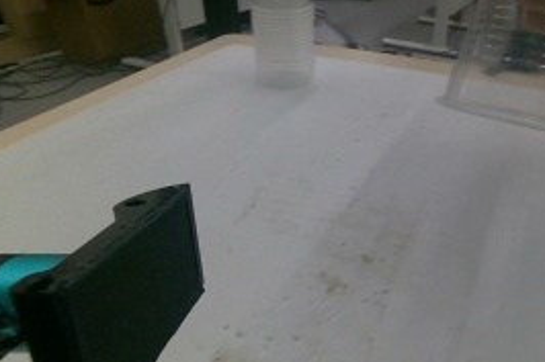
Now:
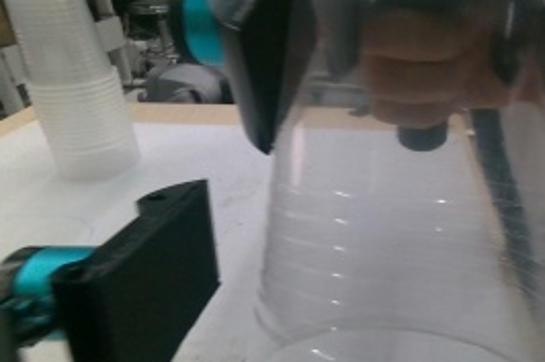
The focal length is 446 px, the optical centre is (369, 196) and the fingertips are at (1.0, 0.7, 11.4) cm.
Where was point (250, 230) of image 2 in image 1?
[397, 136]
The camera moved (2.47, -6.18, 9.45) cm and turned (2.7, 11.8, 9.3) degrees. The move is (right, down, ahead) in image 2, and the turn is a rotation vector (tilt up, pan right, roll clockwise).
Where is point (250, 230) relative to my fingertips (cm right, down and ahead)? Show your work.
Same point in image 1: (397, 136)
Lens distortion: small
Corrected for the turn = (397, 136) rotated by (-2.7, -11.8, -9.3) degrees = (297, 160)
Parallax in y = 160 - 230 = -70 px
Pixels from centre = 160 - 196 = -36 px
Depth = (focal length * move down - pixels from centre * move ahead) / parallax = (446 * (-6.18) - (-36) * 9.45) / (-70) = (-2756.28 - (-340.2)) / (-70) = -2416.08 / (-70) = 34.5 cm
Right of the camera = (x - centre x) * depth / focal length = (250 - 369) * 34.5 / 446 = -9.2 cm
Down from the camera = (y - centre y) * depth / focal length = (230 - 196) * 34.5 / 446 = 2.6 cm
From the fingertips = (right, down, depth) - fingertips = (-9.2, 2.6, 34.5) - (1.0, 0.7, 11.4) = (-10.2, 1.9, 23.1) cm
Between the fingers? no
